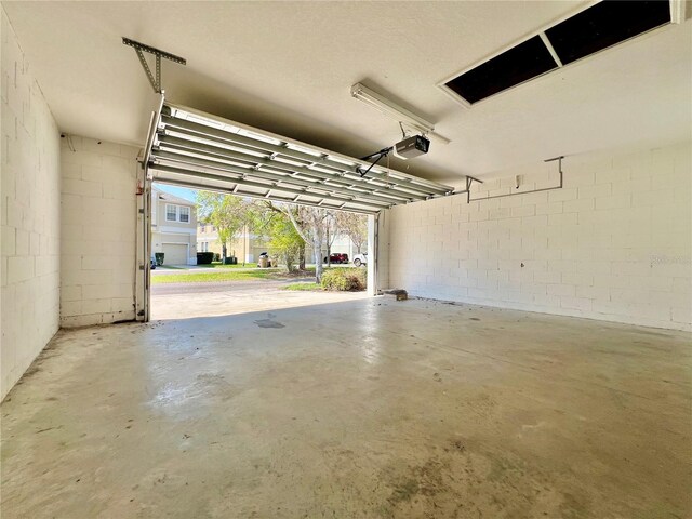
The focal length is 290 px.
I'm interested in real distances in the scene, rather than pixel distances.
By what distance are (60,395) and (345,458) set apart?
2369mm

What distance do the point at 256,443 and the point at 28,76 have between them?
391cm

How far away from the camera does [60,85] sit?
119 inches

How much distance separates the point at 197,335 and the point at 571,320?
631cm

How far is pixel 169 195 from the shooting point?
22062mm

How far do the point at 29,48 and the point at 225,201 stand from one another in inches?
419

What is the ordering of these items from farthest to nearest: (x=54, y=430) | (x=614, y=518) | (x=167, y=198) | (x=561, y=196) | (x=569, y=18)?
(x=167, y=198) > (x=561, y=196) > (x=569, y=18) > (x=54, y=430) > (x=614, y=518)

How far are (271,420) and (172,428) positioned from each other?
621mm

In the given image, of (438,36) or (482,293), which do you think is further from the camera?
(482,293)

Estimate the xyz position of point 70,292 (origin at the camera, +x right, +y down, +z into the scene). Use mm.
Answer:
(-4102, 492, 4266)

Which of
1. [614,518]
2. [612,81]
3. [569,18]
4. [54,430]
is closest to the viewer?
[614,518]

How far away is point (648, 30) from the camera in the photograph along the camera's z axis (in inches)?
88.3

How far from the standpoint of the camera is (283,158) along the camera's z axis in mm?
4551

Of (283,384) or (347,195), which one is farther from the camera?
(347,195)

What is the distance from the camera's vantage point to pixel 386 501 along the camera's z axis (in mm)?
1305

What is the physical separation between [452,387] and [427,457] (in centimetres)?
99

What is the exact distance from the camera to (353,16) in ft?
7.04

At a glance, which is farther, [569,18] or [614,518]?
[569,18]

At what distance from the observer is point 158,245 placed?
21.8 meters

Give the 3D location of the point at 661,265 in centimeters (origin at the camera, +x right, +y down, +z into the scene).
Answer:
(512, 10, 465)

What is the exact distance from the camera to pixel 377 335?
4137 millimetres

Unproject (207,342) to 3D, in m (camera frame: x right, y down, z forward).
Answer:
(-1.81, 1.08, 3.73)

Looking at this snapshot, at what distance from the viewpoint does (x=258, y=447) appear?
65.5 inches
